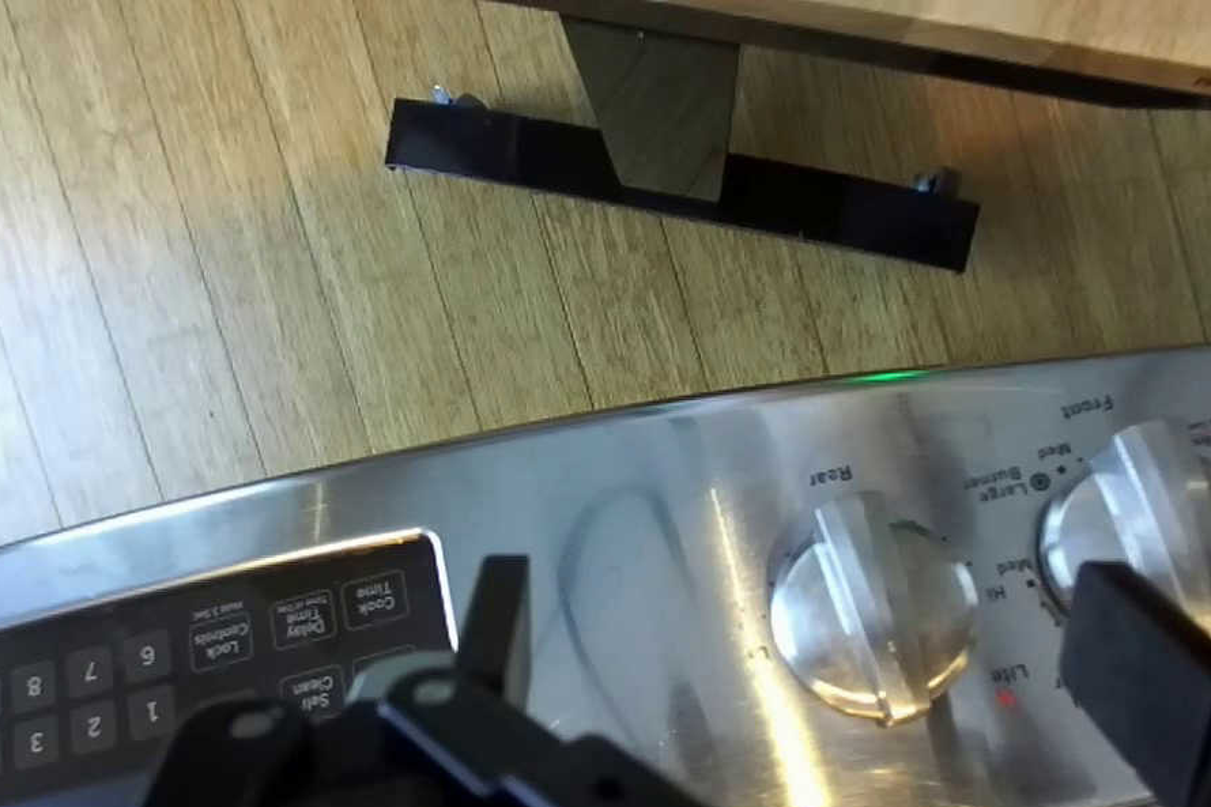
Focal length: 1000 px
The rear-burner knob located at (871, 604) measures 5.0 cm across.
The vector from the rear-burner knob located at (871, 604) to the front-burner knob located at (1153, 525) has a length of 7.1 cm.
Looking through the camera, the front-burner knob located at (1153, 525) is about 24.2 cm away.
